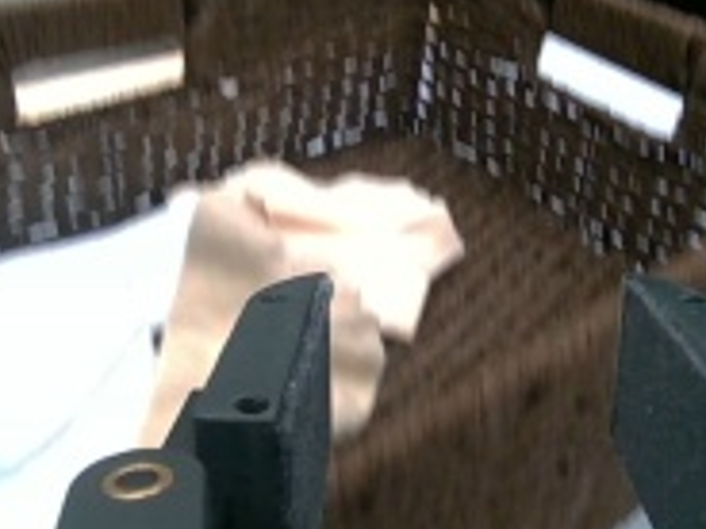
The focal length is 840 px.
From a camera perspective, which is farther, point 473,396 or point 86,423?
point 86,423

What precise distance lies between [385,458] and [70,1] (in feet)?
0.845

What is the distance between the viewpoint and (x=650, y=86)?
368mm

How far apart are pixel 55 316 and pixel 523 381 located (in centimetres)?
20.8

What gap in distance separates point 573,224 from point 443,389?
142mm

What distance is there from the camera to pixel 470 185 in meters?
0.450

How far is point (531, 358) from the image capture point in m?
0.177

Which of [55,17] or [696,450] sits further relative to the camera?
[55,17]

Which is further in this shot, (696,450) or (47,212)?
(47,212)

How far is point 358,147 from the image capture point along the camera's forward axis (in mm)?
474

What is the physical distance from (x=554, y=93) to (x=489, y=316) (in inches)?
4.81

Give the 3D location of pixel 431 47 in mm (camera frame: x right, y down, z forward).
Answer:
(44, -121, 468)

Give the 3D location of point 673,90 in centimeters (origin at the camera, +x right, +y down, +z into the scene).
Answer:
(14.2, -7.7, 36.5)

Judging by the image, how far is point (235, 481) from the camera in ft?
0.238

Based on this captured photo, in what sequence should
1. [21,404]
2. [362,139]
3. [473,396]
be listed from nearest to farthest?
[473,396] → [21,404] → [362,139]

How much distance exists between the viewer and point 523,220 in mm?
427

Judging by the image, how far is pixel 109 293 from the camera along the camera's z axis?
34.3 cm

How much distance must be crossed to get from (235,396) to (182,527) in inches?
0.61

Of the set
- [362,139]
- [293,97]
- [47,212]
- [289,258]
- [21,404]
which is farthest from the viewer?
[362,139]

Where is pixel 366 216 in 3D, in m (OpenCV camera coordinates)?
(0.007, -0.022, 0.390)

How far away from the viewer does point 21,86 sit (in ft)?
1.133

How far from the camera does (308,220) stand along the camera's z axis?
37.1 centimetres

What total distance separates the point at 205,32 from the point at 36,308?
14.6 centimetres
